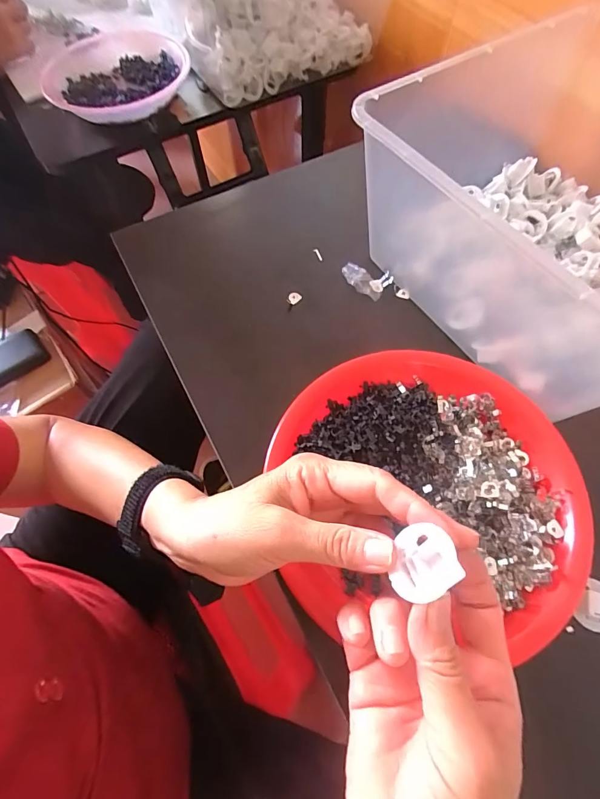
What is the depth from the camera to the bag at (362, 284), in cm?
39.6
